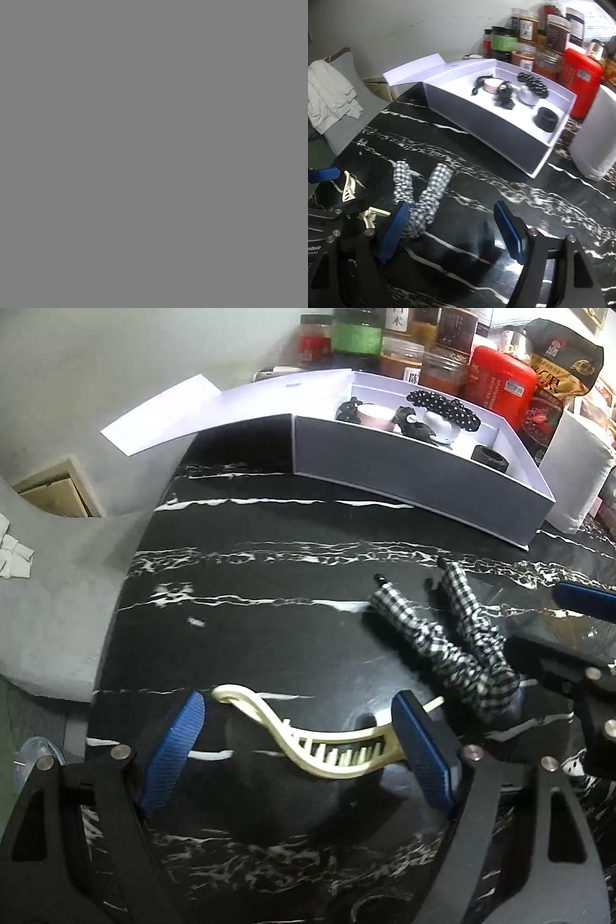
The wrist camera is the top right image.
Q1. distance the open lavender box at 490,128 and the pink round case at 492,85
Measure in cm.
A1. 16.0

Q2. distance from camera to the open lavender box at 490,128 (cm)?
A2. 18.7

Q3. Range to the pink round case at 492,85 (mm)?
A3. 290

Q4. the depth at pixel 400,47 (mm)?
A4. 545

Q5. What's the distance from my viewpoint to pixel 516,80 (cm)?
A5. 32.4

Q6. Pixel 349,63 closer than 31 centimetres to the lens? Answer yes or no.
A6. No.

